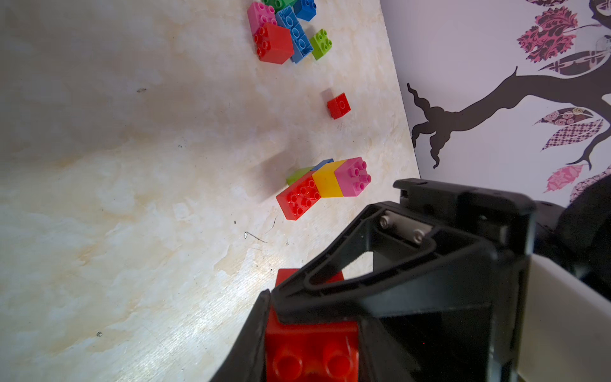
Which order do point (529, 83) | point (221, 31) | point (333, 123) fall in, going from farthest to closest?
point (529, 83) > point (333, 123) > point (221, 31)

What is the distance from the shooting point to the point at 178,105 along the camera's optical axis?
23.0cm

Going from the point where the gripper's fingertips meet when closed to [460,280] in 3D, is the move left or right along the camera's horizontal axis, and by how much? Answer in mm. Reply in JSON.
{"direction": "right", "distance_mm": 55}

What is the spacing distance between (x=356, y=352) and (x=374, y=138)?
45.7 centimetres

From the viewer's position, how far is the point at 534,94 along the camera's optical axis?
0.469 meters

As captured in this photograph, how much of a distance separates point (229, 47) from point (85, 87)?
15.4 cm

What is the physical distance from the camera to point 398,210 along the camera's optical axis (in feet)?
0.405

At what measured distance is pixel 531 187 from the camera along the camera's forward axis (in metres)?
0.526

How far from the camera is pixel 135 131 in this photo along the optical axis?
20.4 centimetres

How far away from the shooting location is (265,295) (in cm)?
8.3

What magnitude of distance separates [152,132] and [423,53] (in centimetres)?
66.2

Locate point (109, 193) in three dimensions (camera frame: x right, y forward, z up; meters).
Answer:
(-0.176, 0.190, -0.009)

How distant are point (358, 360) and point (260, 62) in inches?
12.80

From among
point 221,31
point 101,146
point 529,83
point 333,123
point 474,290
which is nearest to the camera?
point 474,290

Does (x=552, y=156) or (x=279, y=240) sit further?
(x=552, y=156)

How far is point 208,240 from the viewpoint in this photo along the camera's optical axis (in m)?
0.241

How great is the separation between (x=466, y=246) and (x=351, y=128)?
36.4 cm

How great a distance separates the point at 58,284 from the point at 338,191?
0.253 metres

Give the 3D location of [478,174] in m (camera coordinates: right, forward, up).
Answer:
(0.473, 0.594, 0.022)

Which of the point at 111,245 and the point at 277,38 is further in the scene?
the point at 277,38

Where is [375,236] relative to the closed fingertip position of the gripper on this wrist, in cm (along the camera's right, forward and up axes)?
(3.8, 2.6, 2.2)

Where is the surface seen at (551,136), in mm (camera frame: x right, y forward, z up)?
(542, 475, 96)

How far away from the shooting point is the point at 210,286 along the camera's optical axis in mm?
238

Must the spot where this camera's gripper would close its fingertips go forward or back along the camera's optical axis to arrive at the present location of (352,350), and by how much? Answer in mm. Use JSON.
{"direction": "back", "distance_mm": 27}

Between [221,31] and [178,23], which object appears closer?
[178,23]

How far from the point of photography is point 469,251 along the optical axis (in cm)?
7.8

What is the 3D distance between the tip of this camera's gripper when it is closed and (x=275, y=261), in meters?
0.210
